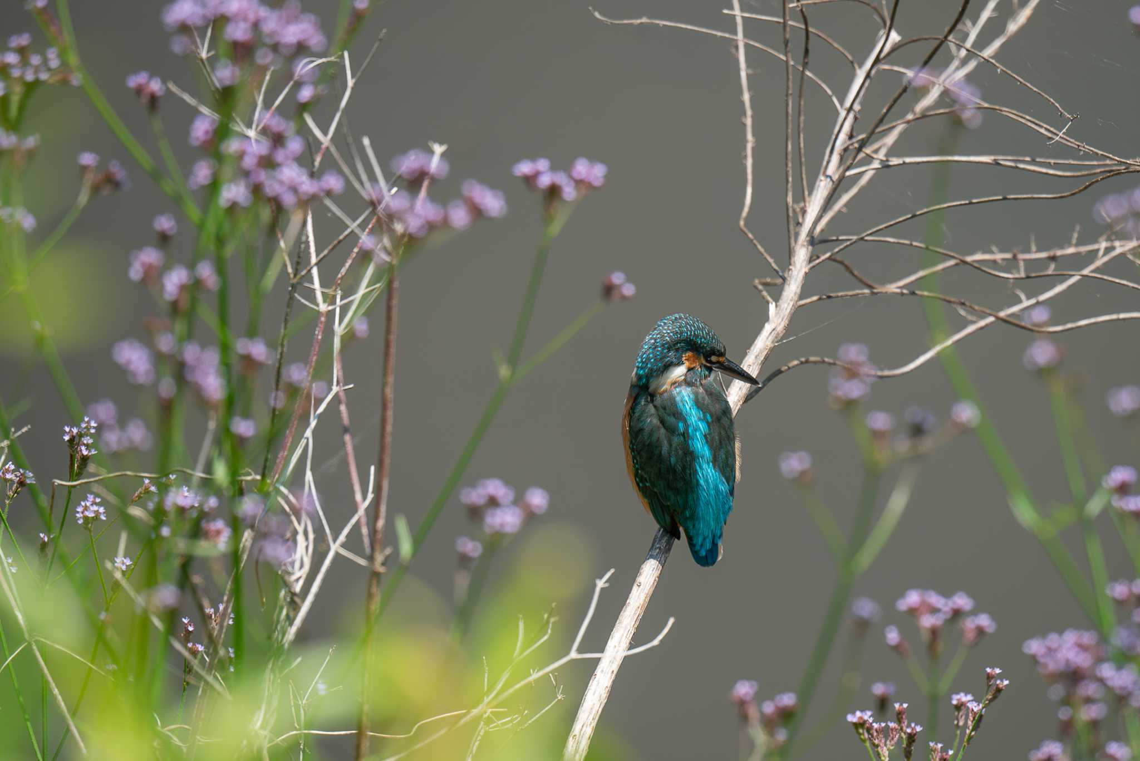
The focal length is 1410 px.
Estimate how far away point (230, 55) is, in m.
0.50
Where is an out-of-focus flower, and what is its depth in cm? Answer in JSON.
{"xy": [953, 92], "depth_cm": 68.4}
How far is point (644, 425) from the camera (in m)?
0.88
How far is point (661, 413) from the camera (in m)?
0.87
